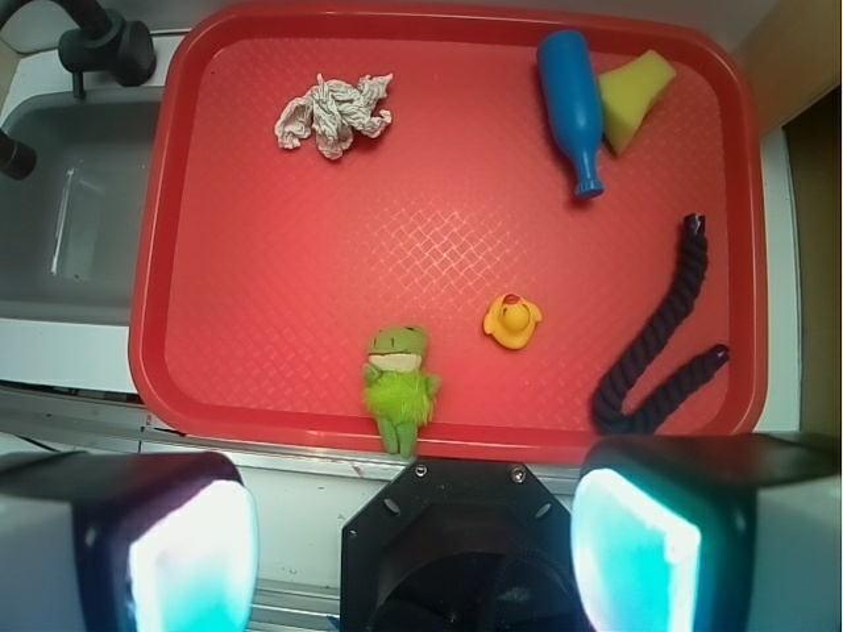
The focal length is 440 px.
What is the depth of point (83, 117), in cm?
31.8
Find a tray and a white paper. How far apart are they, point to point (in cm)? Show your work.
Tray: at (329, 263), depth ≈ 29.3 cm
White paper: at (332, 113), depth ≈ 27.5 cm
Offset across the image ≈ 9.5 cm
Depth offset = 29.3 - 27.5 = 1.8 cm
Distance = √(offset across the image² + depth offset²) = √(9.5² + 1.8²) = 9.7 cm
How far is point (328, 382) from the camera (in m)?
0.286
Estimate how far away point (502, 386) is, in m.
0.281
